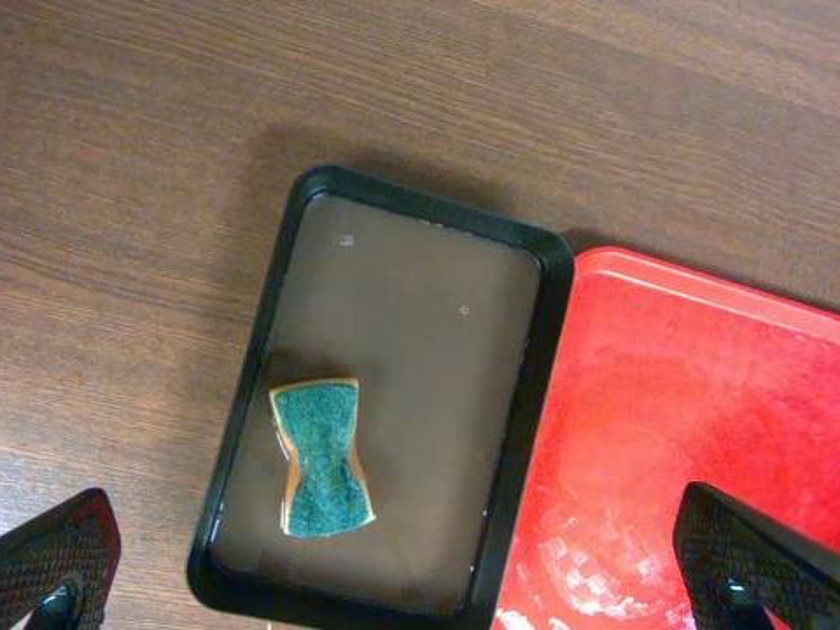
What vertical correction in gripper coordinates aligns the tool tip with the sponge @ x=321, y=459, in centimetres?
down by 16.0 centimetres
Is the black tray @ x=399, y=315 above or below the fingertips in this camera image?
above
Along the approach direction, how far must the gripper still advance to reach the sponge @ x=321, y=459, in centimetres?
around 20.3 centimetres
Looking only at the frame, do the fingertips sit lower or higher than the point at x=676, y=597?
higher
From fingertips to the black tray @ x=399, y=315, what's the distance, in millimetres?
around 293 millimetres
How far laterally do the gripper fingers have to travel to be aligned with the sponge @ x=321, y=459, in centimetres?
left by 4.8 centimetres
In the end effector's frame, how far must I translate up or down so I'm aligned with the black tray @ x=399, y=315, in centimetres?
down by 9.8 centimetres
